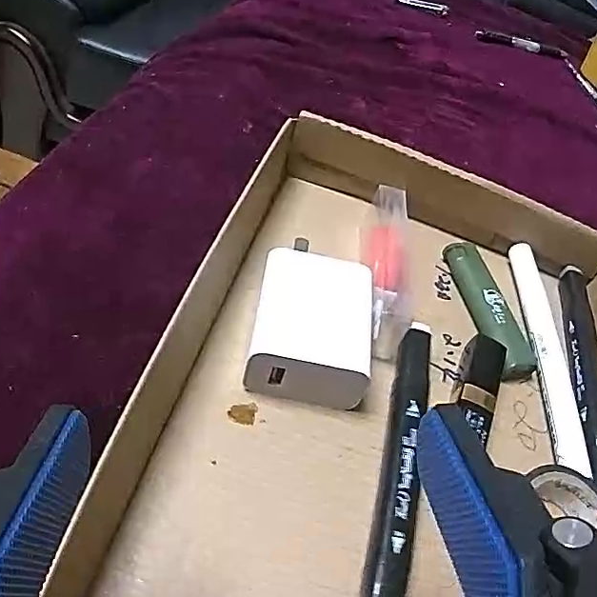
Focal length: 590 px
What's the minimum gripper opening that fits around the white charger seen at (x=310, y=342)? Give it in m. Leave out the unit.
0.046
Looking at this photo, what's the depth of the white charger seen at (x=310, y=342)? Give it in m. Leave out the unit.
0.218
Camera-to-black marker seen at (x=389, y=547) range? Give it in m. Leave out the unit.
0.180
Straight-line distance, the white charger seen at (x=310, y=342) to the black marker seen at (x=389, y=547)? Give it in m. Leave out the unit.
0.082
